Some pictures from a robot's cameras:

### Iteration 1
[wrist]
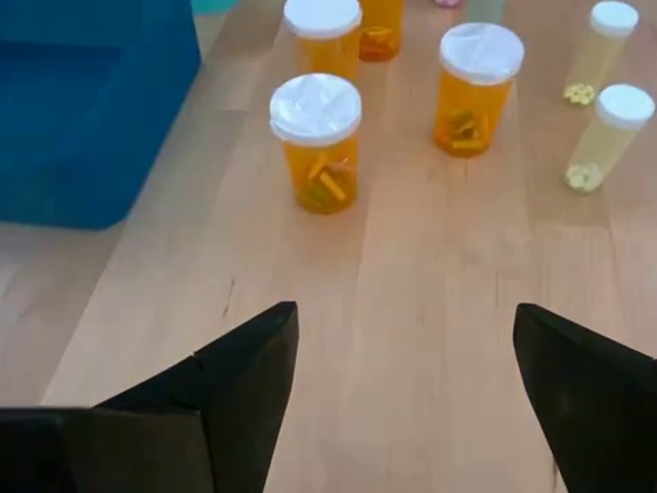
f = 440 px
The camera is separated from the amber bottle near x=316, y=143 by 0.214 m.
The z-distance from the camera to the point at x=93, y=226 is 0.268 m.
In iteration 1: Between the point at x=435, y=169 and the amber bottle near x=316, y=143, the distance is 0.098 m.

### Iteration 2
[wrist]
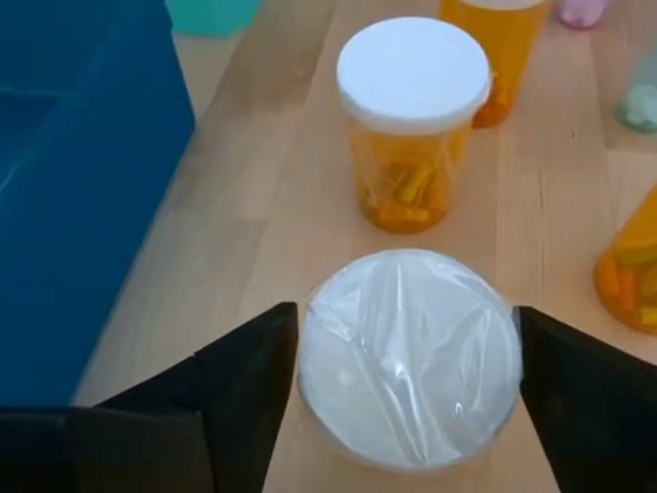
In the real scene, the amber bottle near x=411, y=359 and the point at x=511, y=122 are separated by 0.156 m, point to point.

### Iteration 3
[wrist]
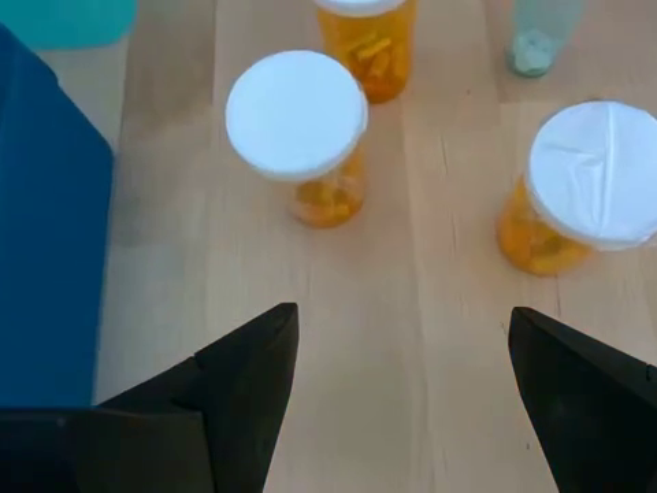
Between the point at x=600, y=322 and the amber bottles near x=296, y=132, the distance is 0.144 m.
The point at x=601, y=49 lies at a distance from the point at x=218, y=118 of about 0.195 m.
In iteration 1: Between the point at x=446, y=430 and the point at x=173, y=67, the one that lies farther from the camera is the point at x=173, y=67.

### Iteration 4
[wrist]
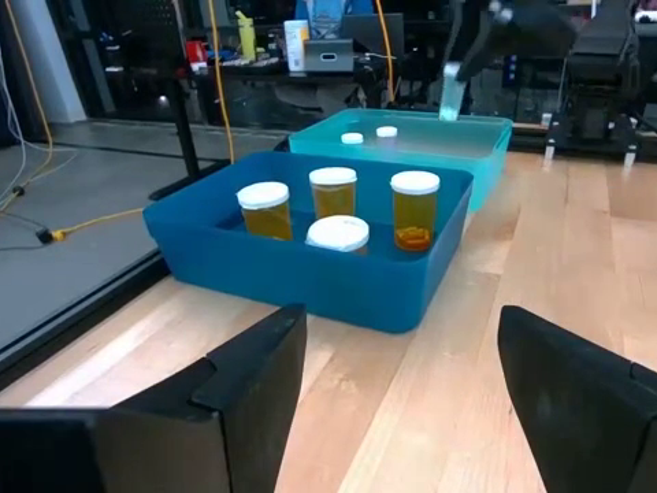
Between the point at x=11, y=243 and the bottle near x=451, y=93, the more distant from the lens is the point at x=11, y=243.
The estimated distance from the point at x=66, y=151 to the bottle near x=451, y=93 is 3.901 m.

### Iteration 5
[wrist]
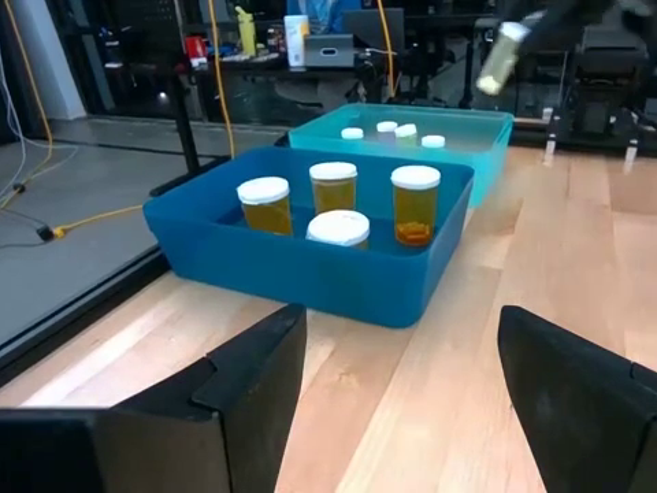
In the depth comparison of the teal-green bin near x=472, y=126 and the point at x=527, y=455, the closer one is the point at x=527, y=455.
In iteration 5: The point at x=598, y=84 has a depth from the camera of 0.583 m.

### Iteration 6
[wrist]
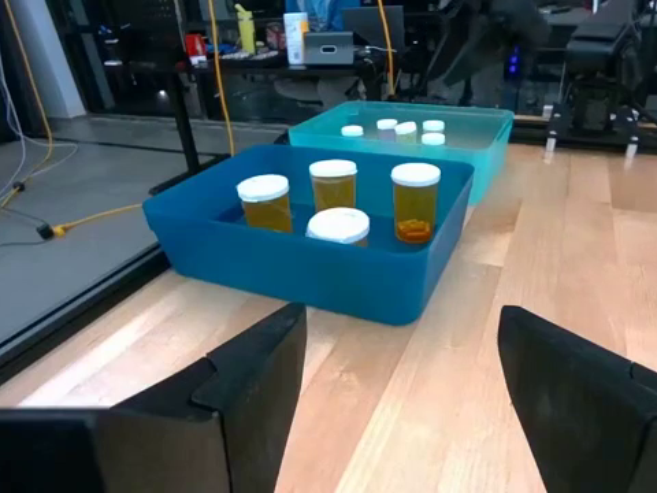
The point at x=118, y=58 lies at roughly 2.286 m from the camera.
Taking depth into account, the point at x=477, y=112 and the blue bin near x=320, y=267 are 0.414 m apart.
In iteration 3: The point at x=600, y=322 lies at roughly 0.175 m from the camera.
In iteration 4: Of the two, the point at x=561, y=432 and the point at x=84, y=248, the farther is the point at x=84, y=248.
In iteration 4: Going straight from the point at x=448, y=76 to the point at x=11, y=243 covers 2.495 m.
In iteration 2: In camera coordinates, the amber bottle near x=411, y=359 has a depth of 0.090 m.
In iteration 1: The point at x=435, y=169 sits 0.279 m from the camera.
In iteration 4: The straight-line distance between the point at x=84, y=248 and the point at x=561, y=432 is 2.457 m.
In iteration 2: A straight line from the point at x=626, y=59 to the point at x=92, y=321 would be 0.272 m long.
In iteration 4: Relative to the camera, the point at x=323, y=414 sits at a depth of 0.269 m.
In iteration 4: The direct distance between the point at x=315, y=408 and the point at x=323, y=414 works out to 0.007 m.
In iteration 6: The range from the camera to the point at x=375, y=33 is 1.941 m.
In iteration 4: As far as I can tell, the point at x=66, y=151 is 3.672 m from the camera.
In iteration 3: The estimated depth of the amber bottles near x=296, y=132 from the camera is 0.147 m.
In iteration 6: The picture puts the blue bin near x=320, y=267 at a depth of 0.322 m.
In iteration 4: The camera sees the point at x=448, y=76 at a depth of 0.495 m.
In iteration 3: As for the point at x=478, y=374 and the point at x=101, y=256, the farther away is the point at x=101, y=256.
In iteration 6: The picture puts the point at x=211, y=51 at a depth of 2.163 m.
